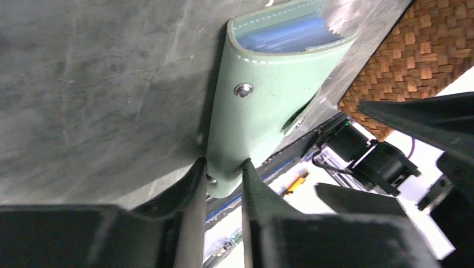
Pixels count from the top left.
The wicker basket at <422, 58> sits 23.5 cm from the gripper's fingertips.
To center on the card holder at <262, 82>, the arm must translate right.
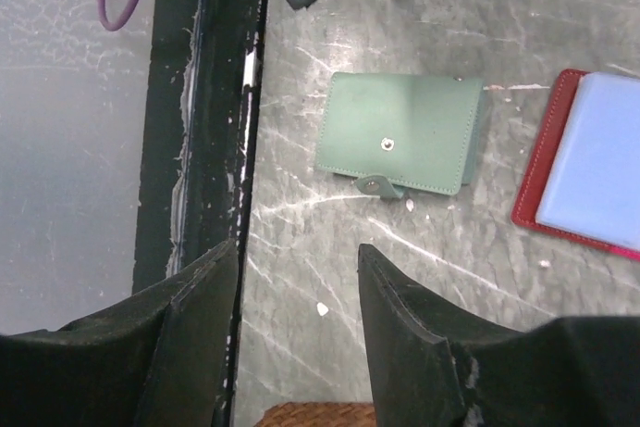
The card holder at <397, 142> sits 15.6 cm from the gripper's fingertips.
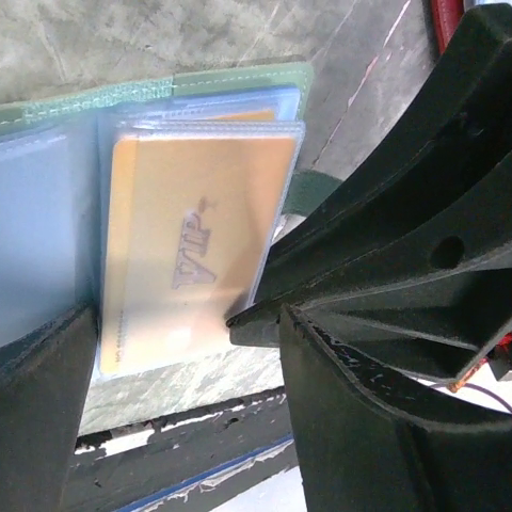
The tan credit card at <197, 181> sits 4.5 cm from the gripper's fingertips.
